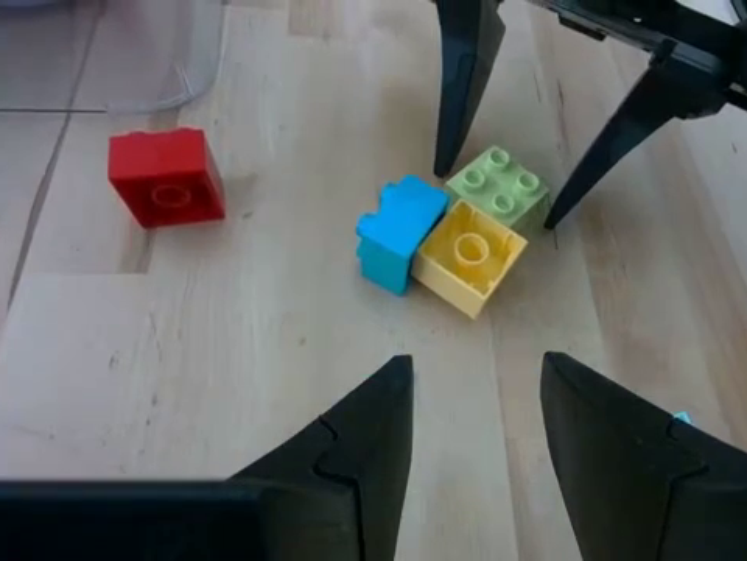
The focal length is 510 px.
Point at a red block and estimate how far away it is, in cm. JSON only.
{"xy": [162, 169], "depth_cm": 17.5}
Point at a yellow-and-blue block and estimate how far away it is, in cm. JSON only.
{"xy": [391, 231], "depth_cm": 17.7}
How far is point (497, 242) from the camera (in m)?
0.197
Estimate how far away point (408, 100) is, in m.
0.247
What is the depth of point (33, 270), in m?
0.184
